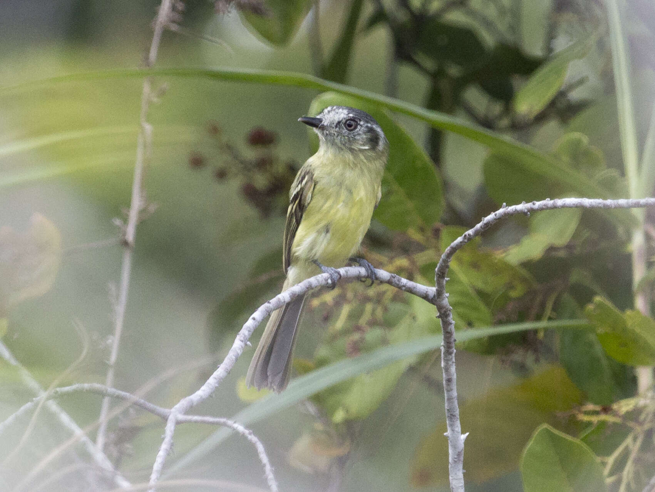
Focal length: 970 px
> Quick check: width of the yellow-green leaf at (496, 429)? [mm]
37
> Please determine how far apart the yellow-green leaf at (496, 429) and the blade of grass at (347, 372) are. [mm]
95
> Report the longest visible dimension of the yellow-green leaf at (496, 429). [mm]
90
